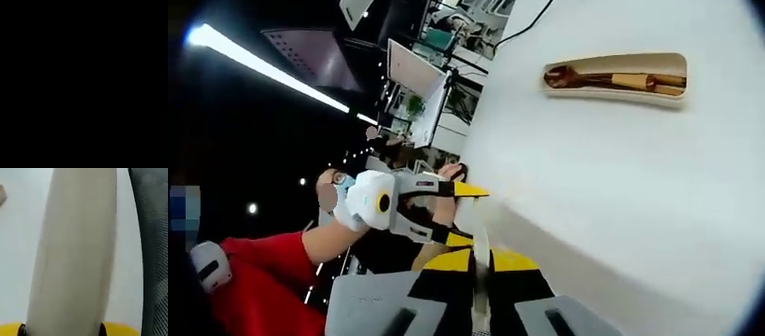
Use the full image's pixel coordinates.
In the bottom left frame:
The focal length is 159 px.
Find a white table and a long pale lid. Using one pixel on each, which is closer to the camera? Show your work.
White table: at (5, 272), depth ≈ 20.5 cm
Long pale lid: at (75, 257), depth ≈ 10.9 cm
Comparison: 10.9 < 20.5
Answer: long pale lid
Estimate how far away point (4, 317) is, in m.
0.172
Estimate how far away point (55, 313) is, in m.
0.102
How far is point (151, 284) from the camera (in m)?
0.199
